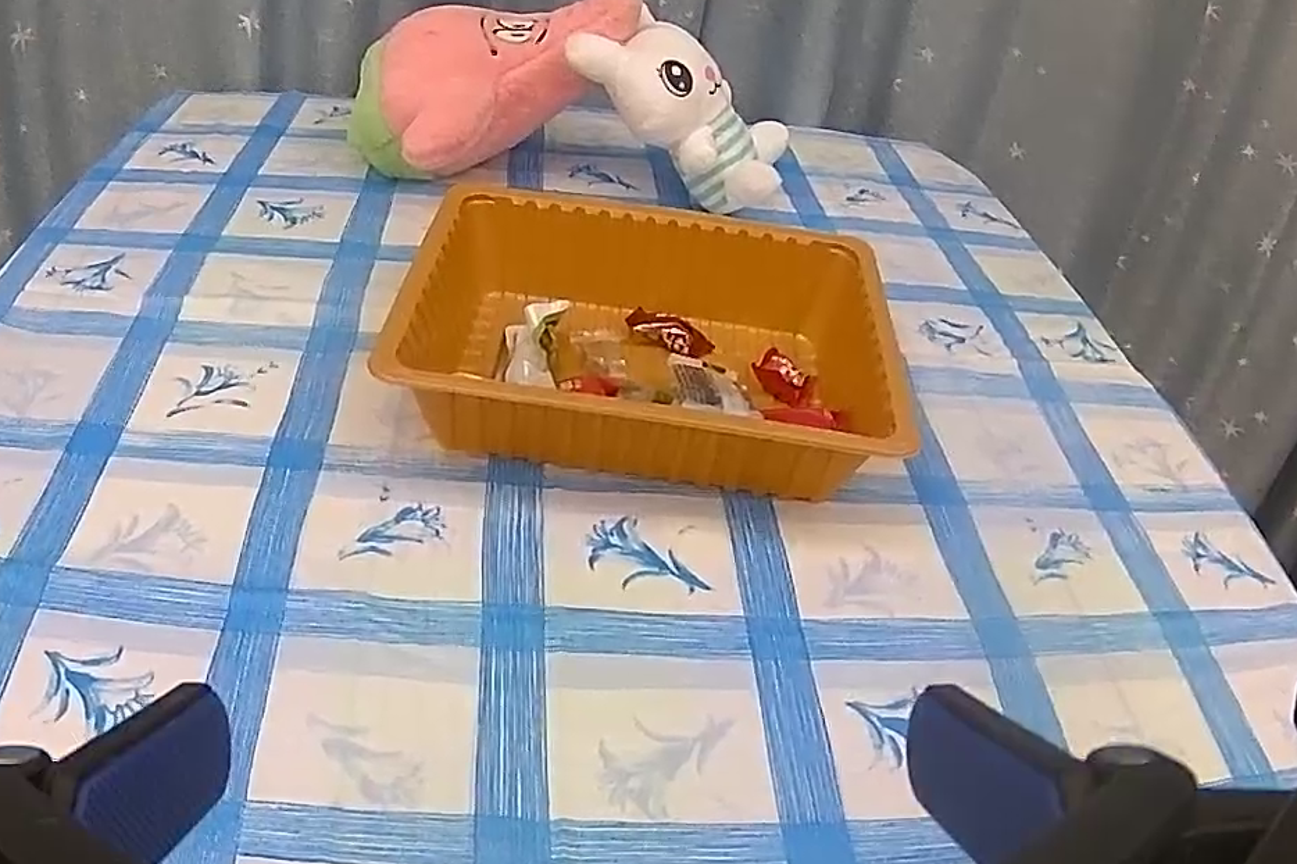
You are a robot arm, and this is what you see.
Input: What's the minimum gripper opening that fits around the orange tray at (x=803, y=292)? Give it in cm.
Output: It's about 27.5 cm across.
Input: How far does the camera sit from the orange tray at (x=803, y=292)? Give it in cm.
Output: Estimated at 65.3 cm.
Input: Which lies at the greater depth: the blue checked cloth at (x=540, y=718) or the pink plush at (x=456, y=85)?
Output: It's the pink plush.
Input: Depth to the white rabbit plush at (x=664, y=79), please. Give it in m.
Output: 0.738 m.
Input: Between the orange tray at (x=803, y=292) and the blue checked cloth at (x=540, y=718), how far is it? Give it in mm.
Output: roughly 354 mm
